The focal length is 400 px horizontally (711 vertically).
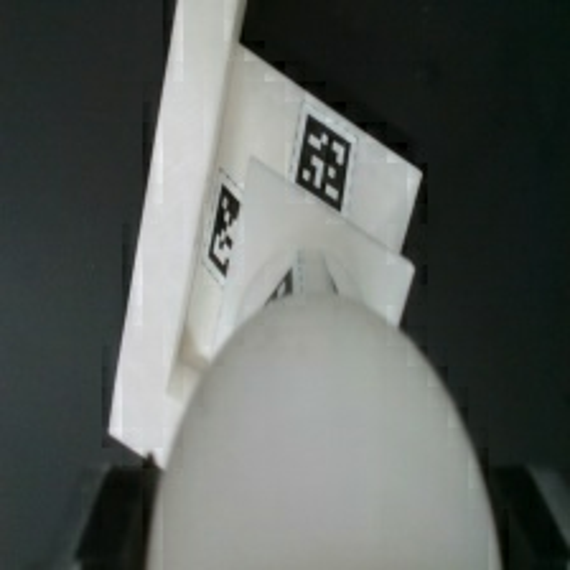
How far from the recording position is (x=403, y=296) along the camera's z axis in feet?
0.426

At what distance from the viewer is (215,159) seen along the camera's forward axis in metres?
0.165

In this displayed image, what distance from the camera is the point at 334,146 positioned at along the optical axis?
171 millimetres

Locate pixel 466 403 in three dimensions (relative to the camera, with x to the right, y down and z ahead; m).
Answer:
(0.091, 0.035, 0.205)

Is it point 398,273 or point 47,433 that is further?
point 47,433

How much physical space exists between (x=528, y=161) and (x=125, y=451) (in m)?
0.210

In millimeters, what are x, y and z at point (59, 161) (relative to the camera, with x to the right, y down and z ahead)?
(-104, -30, 183)

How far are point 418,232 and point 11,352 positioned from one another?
0.657 feet

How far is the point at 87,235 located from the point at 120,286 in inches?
0.77

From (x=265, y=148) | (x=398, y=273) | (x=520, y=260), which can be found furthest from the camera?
(x=520, y=260)

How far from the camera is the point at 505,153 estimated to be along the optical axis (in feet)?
0.607

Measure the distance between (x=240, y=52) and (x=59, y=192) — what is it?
9.2cm

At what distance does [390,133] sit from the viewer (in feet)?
0.600

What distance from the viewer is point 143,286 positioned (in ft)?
0.534

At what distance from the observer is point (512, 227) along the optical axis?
0.191 meters

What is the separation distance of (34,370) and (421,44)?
0.665 ft

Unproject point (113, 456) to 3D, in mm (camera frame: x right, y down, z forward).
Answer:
(-90, 51, 207)

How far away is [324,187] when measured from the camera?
16.6 cm

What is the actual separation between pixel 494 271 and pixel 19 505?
251mm

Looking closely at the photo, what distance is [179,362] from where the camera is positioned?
181 mm

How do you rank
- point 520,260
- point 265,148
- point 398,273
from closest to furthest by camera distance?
point 398,273
point 265,148
point 520,260

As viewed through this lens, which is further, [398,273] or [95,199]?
[95,199]
